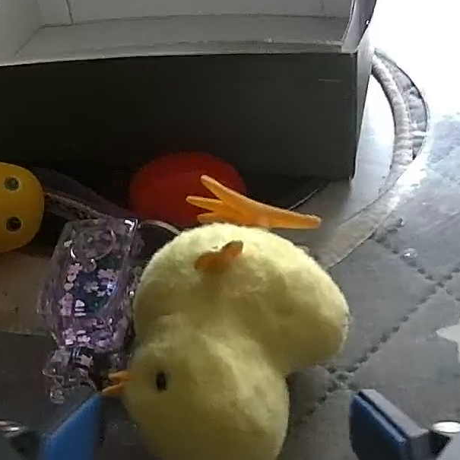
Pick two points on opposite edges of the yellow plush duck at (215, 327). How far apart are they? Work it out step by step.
Physical size ≈ 5.3 cm
Edges: (138, 283), (292, 371)
Size in pixels = √((292 - 138)² + (371 - 283)²) = 177 px
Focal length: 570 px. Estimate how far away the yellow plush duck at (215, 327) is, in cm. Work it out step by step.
Depth = focal length × physical size / size in pixels = 570 × 5.3 / 177 = 17.1 cm
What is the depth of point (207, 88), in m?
0.244
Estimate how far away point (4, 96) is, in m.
0.271
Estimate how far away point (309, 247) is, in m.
0.237
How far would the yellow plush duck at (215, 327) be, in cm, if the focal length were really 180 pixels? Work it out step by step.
Depth = focal length × physical size / size in pixels = 180 × 5.3 / 177 = 5.4 cm
